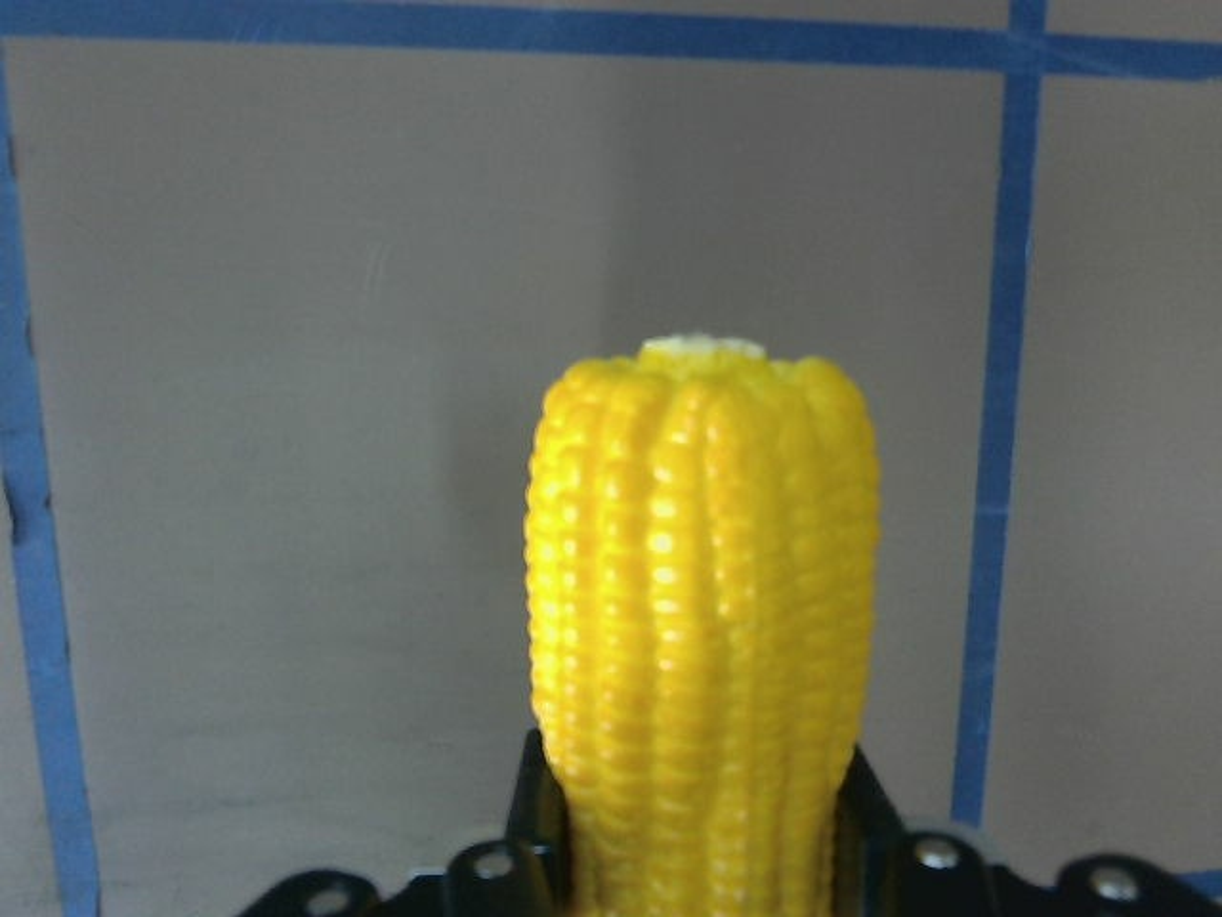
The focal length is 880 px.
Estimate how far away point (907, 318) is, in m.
0.225
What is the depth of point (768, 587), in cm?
11.4
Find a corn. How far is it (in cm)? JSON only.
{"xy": [701, 497], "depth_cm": 11.3}
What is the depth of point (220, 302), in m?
0.203
